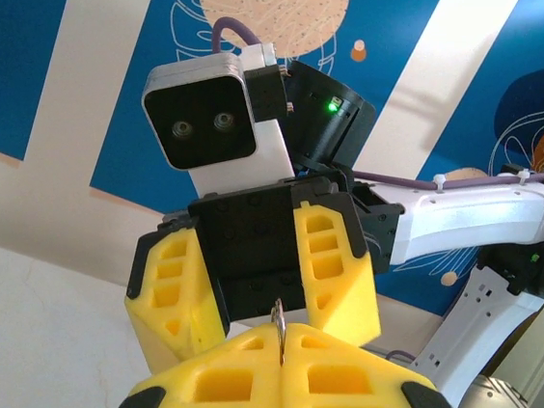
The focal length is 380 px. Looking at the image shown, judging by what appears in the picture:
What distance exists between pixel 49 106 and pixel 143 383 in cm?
67.4

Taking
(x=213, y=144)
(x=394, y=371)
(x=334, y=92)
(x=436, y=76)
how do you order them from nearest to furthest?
(x=394, y=371)
(x=213, y=144)
(x=334, y=92)
(x=436, y=76)

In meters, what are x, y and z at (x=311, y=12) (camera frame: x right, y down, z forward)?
(0.063, -0.308, 0.603)

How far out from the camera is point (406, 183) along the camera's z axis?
13.53 inches

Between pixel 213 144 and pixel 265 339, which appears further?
pixel 213 144

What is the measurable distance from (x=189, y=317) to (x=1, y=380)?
0.440 meters

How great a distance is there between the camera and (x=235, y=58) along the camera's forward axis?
158mm

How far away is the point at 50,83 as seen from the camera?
0.604 meters

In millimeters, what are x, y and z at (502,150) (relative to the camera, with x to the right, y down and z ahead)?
(439, -101, 712)

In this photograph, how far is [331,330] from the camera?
115mm

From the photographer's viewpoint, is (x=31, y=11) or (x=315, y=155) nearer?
(x=315, y=155)

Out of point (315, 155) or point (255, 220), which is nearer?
point (255, 220)

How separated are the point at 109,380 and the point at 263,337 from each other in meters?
0.493

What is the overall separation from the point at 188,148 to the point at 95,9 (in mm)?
539

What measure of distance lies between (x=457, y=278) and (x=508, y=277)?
1.428 feet

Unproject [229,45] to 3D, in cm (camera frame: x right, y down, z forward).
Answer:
(-6.9, -25.4, 60.8)

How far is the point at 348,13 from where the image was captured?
23.97 inches

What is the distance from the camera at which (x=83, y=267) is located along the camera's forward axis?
71.3 centimetres

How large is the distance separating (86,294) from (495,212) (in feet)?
1.912

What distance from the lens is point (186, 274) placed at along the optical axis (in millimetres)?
144

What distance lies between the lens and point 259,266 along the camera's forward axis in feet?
0.631

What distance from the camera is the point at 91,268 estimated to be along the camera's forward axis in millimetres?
715

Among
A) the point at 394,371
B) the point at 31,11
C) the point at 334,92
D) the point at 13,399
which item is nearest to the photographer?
the point at 394,371
